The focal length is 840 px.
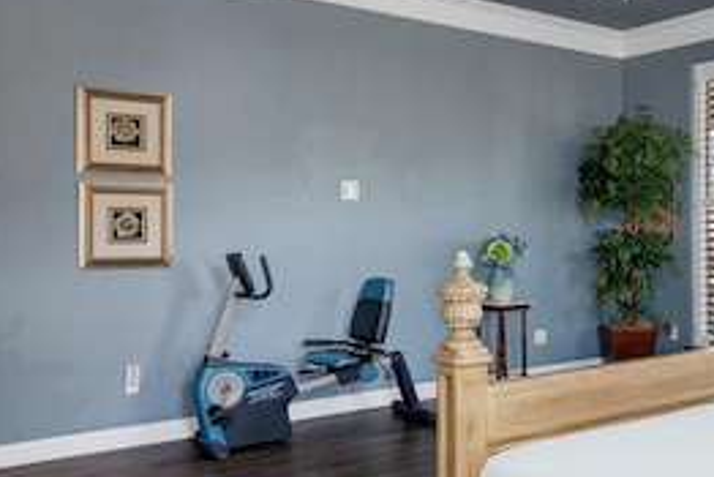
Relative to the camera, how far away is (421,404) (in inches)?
212

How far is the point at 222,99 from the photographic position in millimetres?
5074

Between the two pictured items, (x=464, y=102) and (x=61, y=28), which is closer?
(x=61, y=28)

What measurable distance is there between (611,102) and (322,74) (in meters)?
2.64

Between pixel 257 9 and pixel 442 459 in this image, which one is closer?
pixel 442 459

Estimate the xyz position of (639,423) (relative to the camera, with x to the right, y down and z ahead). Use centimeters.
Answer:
(89, 58, 253)

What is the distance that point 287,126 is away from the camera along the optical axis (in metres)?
5.27

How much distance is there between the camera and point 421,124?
18.9ft

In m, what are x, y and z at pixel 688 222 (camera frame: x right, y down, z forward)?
(2.56, -0.13, 6.17)

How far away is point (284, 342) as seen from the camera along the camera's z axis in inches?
207

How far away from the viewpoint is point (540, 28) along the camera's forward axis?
622cm

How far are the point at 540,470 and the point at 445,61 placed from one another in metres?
4.10

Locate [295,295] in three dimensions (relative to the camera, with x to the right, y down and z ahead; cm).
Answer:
(-34, 35, 529)

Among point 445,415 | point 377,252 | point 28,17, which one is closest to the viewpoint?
point 445,415

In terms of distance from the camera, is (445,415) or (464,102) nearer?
(445,415)

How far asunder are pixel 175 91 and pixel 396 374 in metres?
2.07

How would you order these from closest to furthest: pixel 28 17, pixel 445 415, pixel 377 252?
pixel 445 415
pixel 28 17
pixel 377 252

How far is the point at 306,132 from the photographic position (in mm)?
5329

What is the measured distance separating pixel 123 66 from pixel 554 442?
133 inches

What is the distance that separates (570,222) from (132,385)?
3.45 meters

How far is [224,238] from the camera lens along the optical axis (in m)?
5.09

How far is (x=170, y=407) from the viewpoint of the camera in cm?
495

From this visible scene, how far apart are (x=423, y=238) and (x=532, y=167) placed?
1.14 meters
